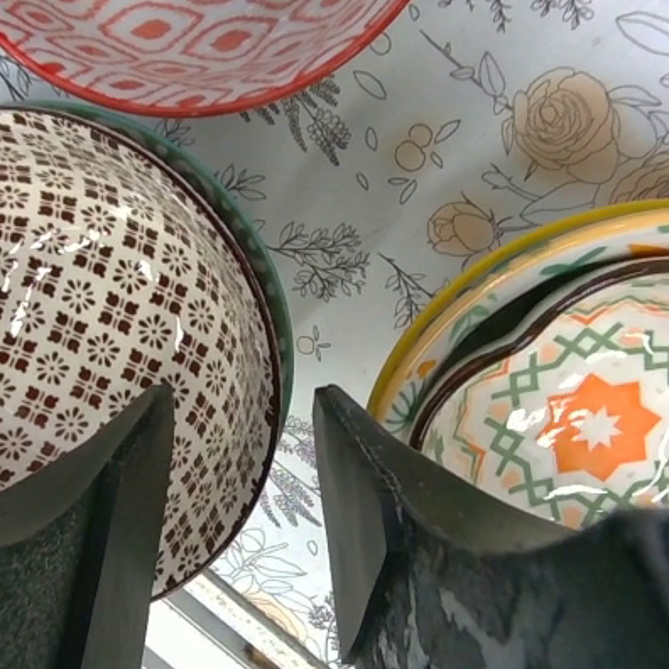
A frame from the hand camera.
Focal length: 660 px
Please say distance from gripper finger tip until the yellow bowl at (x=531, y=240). approx. 0.068 meters
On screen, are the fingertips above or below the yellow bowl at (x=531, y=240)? below
